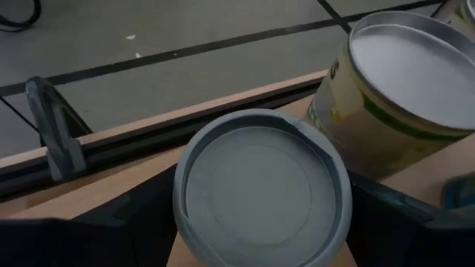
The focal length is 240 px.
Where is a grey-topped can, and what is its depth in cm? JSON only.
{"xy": [260, 193], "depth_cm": 9.0}
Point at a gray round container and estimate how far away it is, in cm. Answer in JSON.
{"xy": [179, 223], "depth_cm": 8.2}
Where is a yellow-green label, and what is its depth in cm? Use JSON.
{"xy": [386, 111], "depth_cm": 9.1}
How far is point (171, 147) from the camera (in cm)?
21.0
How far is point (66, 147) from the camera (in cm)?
18.6
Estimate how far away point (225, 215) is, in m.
0.087
